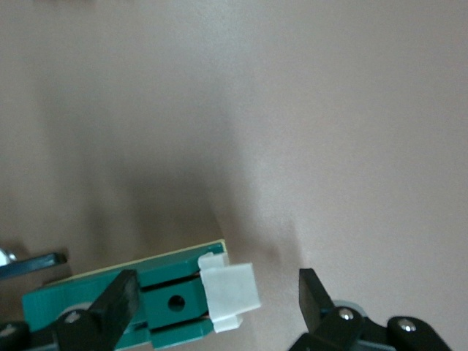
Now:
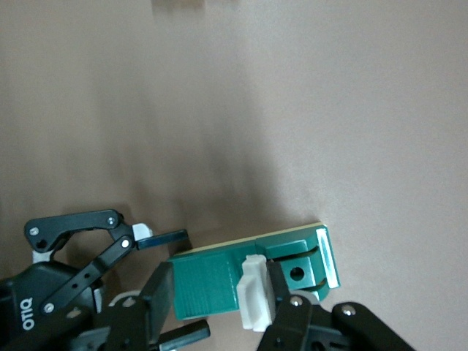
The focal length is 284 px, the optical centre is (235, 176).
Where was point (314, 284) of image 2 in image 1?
[195, 316]
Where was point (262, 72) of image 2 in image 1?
[160, 73]
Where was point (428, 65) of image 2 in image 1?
[331, 73]
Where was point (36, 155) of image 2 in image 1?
out of view
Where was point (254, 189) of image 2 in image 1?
[147, 204]
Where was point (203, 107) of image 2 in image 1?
[91, 110]
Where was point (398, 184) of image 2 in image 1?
[305, 196]
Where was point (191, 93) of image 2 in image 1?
[77, 94]
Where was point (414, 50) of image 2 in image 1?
[318, 58]
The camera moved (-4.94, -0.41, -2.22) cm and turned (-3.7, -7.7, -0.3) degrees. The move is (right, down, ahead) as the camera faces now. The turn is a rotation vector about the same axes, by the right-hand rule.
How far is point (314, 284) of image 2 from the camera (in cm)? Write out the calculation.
Match in image 1: (195, 316)
Lens distortion: small
With the camera's turn undone = (195, 316) rotated by (3.7, 7.7, 0.3) degrees = (233, 293)
Parallax in x = 233 − 314 = -81 px
Pixels from centre = 233 − 235 = -2 px
Depth = (focal length × move right − pixels from centre × move ahead) ÷ parallax = (284 × (-4.94) − (-2) × (-2.22)) ÷ (-81) = (-1402.96 − 4.44) ÷ (-81) = -1407.4 ÷ (-81) = 17.4 cm
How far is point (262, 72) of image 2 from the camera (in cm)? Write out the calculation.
Match in image 1: (160, 73)
Lens distortion: small
With the camera's turn undone = (160, 73) rotated by (3.7, 7.7, 0.3) degrees = (199, 54)
Parallax in x = 199 − 262 = -63 px
Pixels from centre = 199 − 235 = -36 px
Depth = (focal length × move right − pixels from centre × move ahead) ÷ parallax = (284 × (-4.94) − (-36) × (-2.22)) ÷ (-63) = (-1402.96 − 79.92) ÷ (-63) = -1482.88 ÷ (-63) = 23.5 cm
